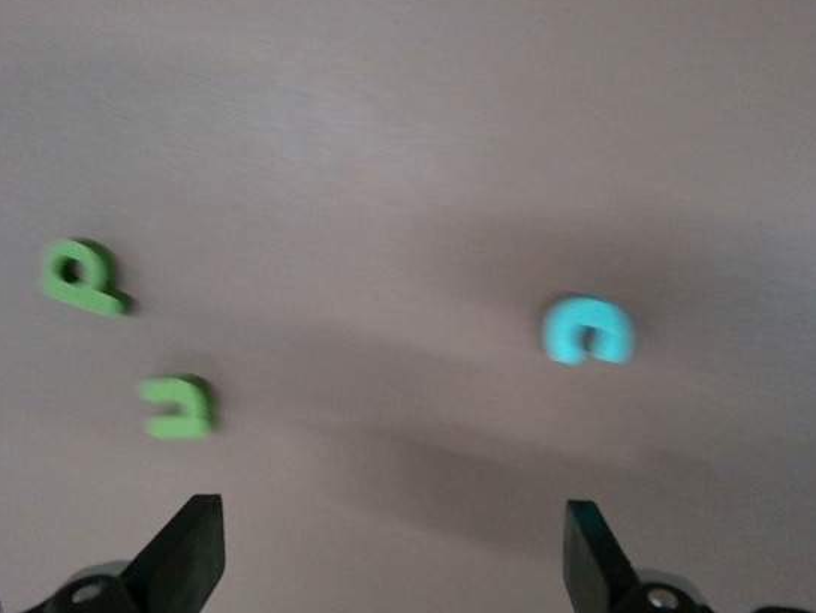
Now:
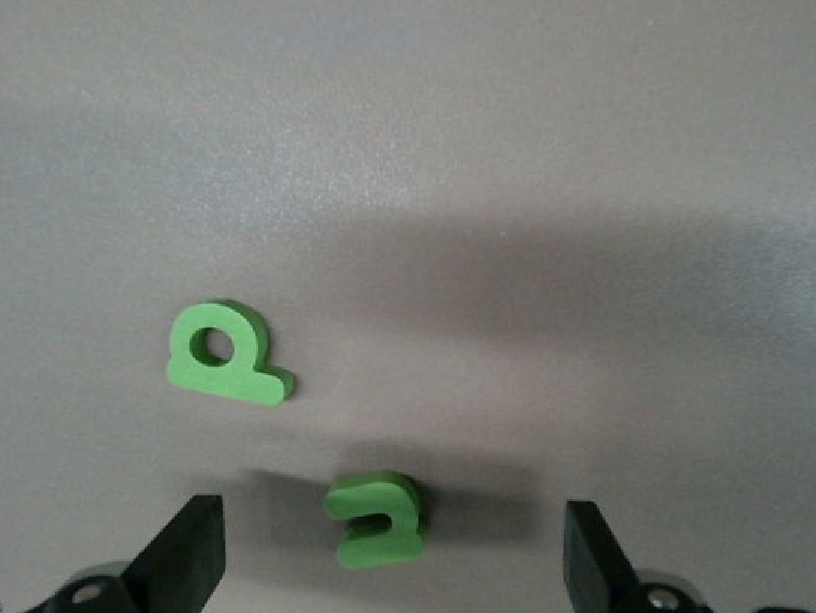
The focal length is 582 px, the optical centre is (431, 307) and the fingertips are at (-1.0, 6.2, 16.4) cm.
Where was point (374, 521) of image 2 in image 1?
[173, 406]
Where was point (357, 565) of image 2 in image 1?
[161, 436]
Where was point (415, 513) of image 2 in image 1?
[203, 404]
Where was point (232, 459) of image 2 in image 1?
[76, 350]
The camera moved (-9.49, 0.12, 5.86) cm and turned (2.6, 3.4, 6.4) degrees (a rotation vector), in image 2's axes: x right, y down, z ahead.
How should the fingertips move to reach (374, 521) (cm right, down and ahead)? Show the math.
Same point in image 1: (173, 406)
Lens distortion: small
Without the rotation = (173, 406) rotated by (-2.6, -3.4, -6.4) degrees = (143, 468)
Disparity in x = 143 - 374 = -231 px
Pixels from centre = 143 - 431 = -288 px
Depth = (focal length × move right - pixels from centre × move ahead) / disparity = (582 × (-9.49) - (-288) × 5.86) / (-231) = (-5523.18 - (-1687.68)) / (-231) = -3835.5 / (-231) = 16.6 cm
Right of the camera = (x - centre x) × depth / focal length = (374 - 431) × 16.6 / 582 = -1.6 cm
Down from the camera = (y - centre y) × depth / focal length = (521 - 307) × 16.6 / 582 = 6.1 cm
From the fingertips = (right, down, depth) - fingertips = (-1.6, 6.1, 16.6) - (-1.0, 6.2, 16.4) = (-0.6, -0.1, 0.2) cm
If I closed now, would that point be between the fingertips? yes
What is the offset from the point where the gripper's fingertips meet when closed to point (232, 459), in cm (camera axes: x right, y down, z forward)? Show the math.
Same point in image 1: (76, 350)
Lens distortion: small
Without the rotation = (76, 350) rotated by (-2.6, -3.4, -6.4) degrees = (33, 422)
Disparity in x = 33 - 232 = -199 px
Pixels from centre = 33 - 431 = -398 px
Depth = (focal length × move right - pixels from centre × move ahead) / disparity = (582 × (-9.49) - (-398) × 5.86) / (-199) = (-5523.18 - (-2332.28)) / (-199) = -3190.9 / (-199) = 16.0 cm
Right of the camera = (x - centre x) × depth / focal length = (232 - 431) × 16.0 / 582 = -5.5 cm
Down from the camera = (y - centre y) × depth / focal length = (459 - 307) × 16.0 / 582 = 4.2 cm
From the fingertips = (right, down, depth) - fingertips = (-5.5, 4.2, 16.0) - (-1.0, 6.2, 16.4) = (-4.5, -2.0, -0.4) cm
If I closed now, would that point be between the fingertips? no
